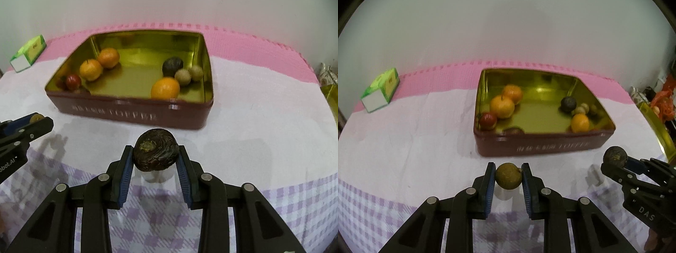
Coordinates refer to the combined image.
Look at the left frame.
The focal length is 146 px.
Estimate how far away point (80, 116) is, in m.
0.201
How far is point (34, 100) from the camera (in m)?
0.235
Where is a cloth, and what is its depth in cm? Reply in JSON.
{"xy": [261, 147], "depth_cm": 15.1}
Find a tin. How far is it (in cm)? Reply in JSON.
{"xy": [132, 115], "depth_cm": 17.1}
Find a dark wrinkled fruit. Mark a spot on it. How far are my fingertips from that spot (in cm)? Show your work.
Where the fingertips would meet: pixel (155, 152), depth ≈ 12.9 cm
Dark wrinkled fruit: pixel (156, 153), depth ≈ 10.2 cm
Ahead = object depth − fingertip depth = 10.2 − 12.9 = -2.7 cm
Right of the fingertips ≈ 0.1 cm
Down from the fingertips ≈ -0.7 cm
Total distance = √(ahead² + right² + down²) = √((-2.7)² + 0.1² + (-0.7)²) = 2.8 cm
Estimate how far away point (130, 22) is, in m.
0.378
